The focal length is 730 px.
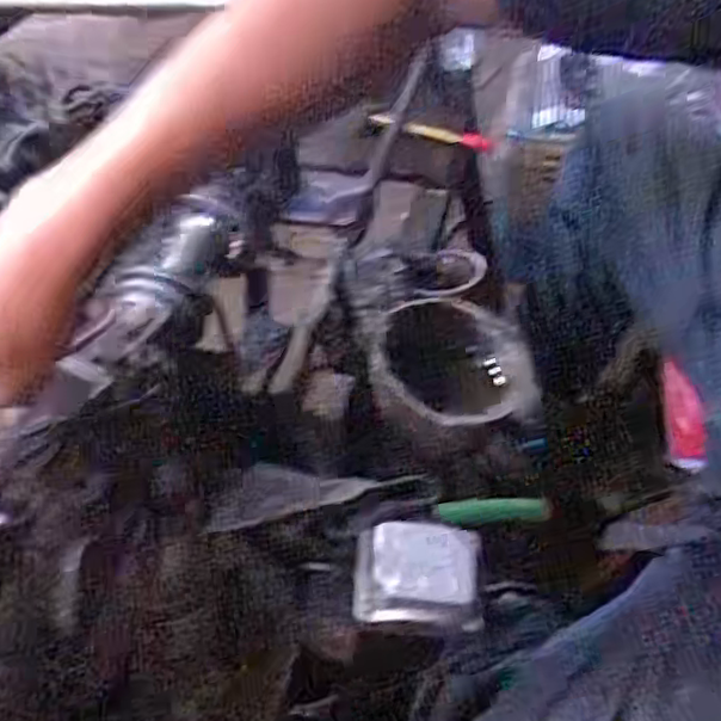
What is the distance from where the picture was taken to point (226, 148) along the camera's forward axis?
393 millimetres

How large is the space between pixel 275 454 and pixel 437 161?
0.441 meters

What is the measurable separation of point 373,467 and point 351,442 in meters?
0.025

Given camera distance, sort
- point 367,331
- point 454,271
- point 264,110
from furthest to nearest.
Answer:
point 454,271 → point 367,331 → point 264,110

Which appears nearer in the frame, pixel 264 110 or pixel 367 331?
pixel 264 110

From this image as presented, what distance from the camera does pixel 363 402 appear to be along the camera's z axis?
22.22 inches

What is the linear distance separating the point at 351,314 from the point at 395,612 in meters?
0.240

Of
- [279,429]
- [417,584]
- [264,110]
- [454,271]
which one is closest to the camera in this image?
[264,110]

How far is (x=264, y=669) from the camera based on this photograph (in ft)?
1.665

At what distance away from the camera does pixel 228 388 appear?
0.541m

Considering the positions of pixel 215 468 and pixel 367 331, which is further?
pixel 367 331

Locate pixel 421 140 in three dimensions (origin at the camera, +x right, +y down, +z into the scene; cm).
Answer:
(6.9, -24.7, 81.5)

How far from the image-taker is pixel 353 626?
526 millimetres

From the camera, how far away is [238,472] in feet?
1.700

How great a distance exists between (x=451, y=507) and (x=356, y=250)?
0.240m

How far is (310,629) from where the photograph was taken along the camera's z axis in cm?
52.2

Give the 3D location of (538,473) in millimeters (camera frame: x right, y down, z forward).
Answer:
(149, 94, 607)

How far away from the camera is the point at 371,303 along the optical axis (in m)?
0.617

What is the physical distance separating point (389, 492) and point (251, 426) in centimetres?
11.4

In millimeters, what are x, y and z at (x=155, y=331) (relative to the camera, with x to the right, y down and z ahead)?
(-145, -21, 515)

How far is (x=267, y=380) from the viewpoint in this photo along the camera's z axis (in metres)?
0.556

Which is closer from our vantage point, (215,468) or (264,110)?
(264,110)

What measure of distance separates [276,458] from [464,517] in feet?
0.523
